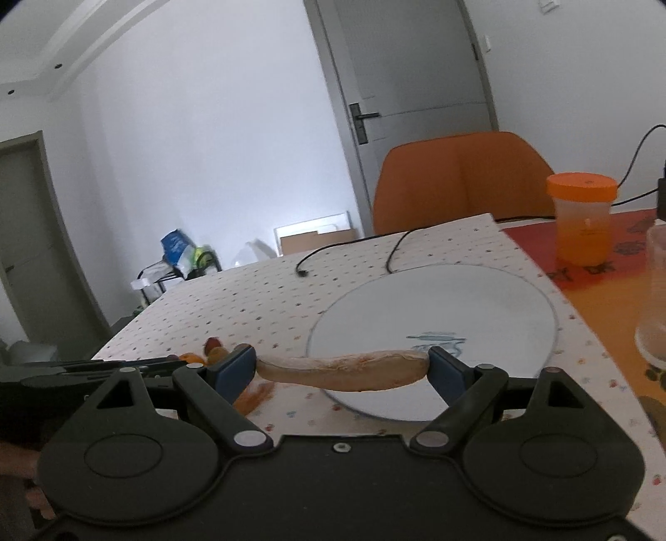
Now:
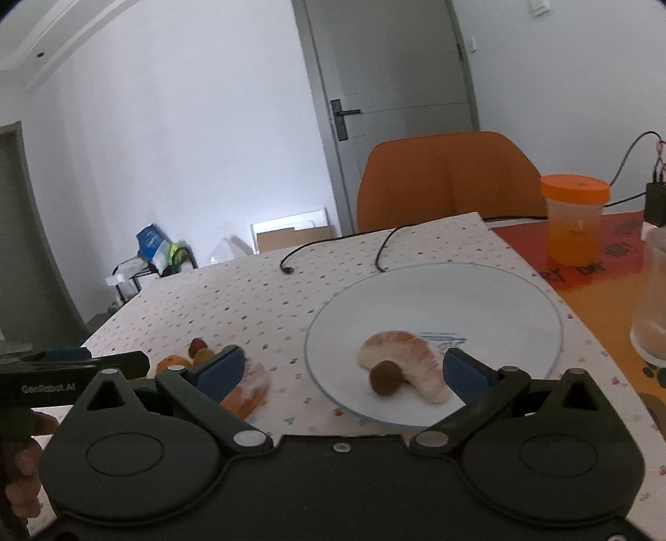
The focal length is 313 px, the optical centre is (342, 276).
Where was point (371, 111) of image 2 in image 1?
[390, 114]
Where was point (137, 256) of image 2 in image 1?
[162, 261]
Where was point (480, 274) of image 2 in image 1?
[483, 275]
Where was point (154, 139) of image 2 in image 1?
[176, 146]
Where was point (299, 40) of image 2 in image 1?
[315, 45]
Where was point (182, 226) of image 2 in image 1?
[207, 230]
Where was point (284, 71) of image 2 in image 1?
[302, 76]
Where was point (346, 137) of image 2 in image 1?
[366, 141]
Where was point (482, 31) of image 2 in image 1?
[495, 29]
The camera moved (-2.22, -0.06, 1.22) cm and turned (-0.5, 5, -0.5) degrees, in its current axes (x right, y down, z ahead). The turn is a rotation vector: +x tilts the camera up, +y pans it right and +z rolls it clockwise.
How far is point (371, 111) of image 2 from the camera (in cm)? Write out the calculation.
In image 1: (390, 114)
Lens distortion: too large to triangulate
Estimated depth ≈ 149.0 cm
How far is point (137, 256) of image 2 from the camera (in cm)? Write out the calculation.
In image 1: (162, 261)
Lens distortion: too large to triangulate
Estimated depth ≈ 180.2 cm
